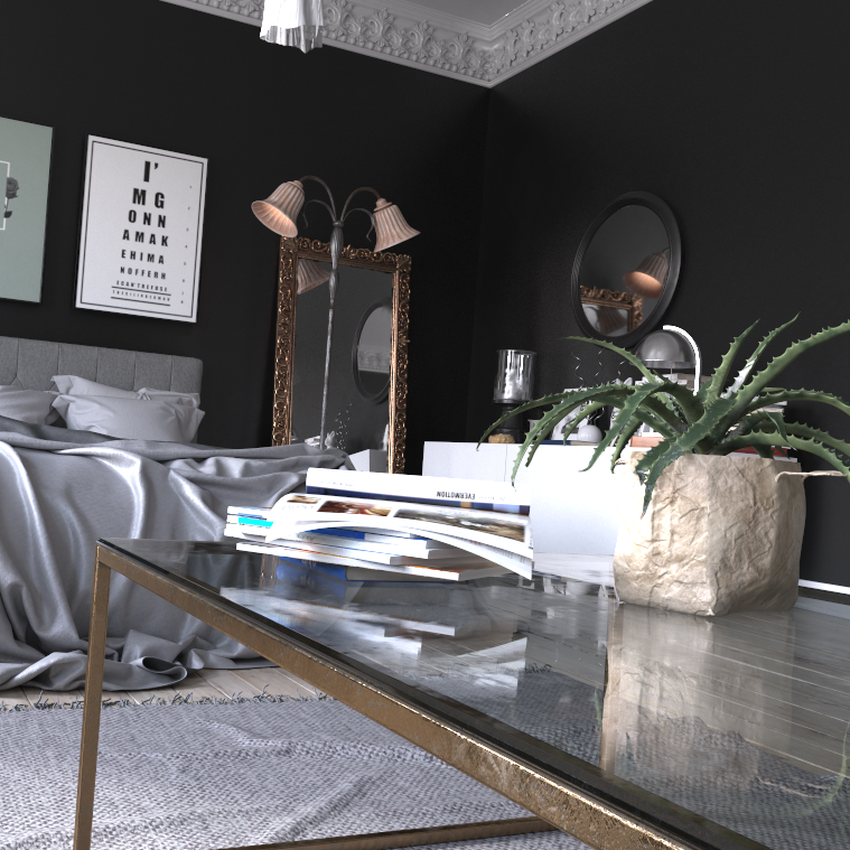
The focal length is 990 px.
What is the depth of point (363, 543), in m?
1.349
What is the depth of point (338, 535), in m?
1.367
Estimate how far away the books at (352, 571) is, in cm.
139.0
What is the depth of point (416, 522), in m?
1.258
